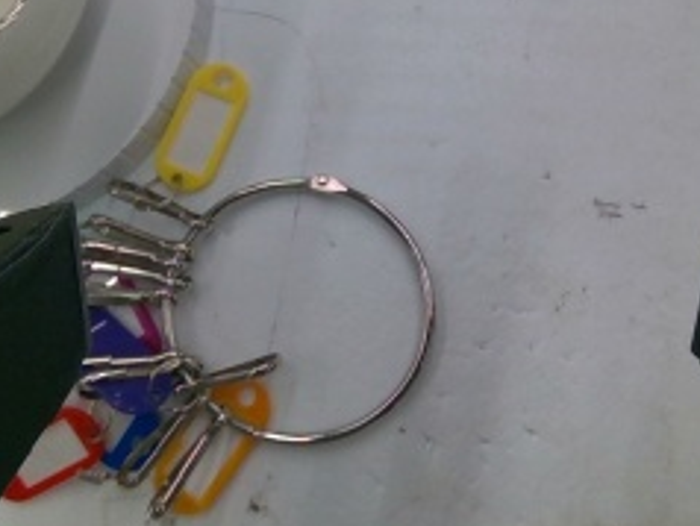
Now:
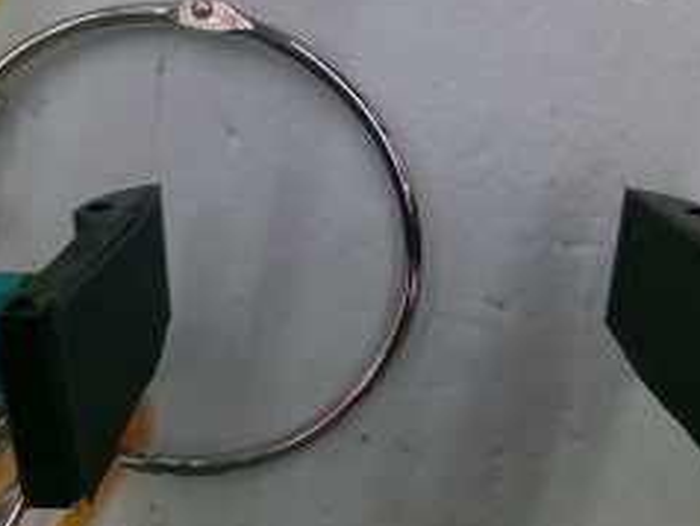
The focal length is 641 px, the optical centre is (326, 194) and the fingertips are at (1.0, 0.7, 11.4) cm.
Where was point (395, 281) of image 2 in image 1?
[420, 329]
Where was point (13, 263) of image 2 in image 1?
[204, 316]
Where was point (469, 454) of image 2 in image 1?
[466, 442]
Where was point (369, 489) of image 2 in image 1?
[404, 465]
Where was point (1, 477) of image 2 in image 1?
[178, 451]
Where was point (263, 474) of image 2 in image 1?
[339, 453]
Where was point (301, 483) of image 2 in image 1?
[362, 460]
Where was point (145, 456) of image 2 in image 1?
[269, 437]
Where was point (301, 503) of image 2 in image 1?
[362, 474]
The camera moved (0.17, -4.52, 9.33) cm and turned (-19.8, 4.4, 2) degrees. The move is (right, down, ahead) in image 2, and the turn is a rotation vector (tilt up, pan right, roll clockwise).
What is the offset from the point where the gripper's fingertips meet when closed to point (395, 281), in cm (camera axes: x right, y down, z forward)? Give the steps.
Same point in image 1: (420, 329)
Lens distortion: small
Corrected for the turn = (420, 329) rotated by (19.8, -4.4, -2) degrees = (370, 102)
Parallax in y = 102 - 281 = -179 px
Pixels from centre = 102 - 194 = -92 px
Depth = (focal length · move down - pixels from centre · move ahead) / parallax = (641 · (-4.52) - (-92) · 9.33) / (-179) = (-2897.32 - (-858.36)) / (-179) = -2038.96 / (-179) = 11.4 cm
Right of the camera = (x - centre x) · depth / focal length = (395 - 326) · 11.4 / 641 = 1.2 cm
Down from the camera = (y - centre y) · depth / focal length = (281 - 194) · 11.4 / 641 = 1.5 cm
Offset = (right, down, depth) - fingertips = (1.2, 1.5, 11.4) - (1.0, 0.7, 11.4) = (0.2, 0.8, 0.0) cm
Between the fingers? yes
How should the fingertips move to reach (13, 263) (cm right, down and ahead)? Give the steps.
Same point in image 1: (204, 316)
Lens distortion: small
Corrected for the turn = (204, 316) rotated by (19.8, -4.4, -2) degrees = (153, 97)
Parallax in y = 97 - 263 = -166 px
Pixels from centre = 97 - 194 = -97 px
Depth = (focal length · move down - pixels from centre · move ahead) / parallax = (641 · (-4.52) - (-97) · 9.33) / (-166) = (-2897.32 - (-905.01)) / (-166) = -1992.31 / (-166) = 12.0 cm
Right of the camera = (x - centre x) · depth / focal length = (13 - 326) · 12.0 / 641 = -5.9 cm
Down from the camera = (y - centre y) · depth / focal length = (263 - 194) · 12.0 / 641 = 1.3 cm
Offset = (right, down, depth) - fingertips = (-5.9, 1.3, 12.0) - (1.0, 0.7, 11.4) = (-6.9, 0.6, 0.6) cm
Between the fingers? no
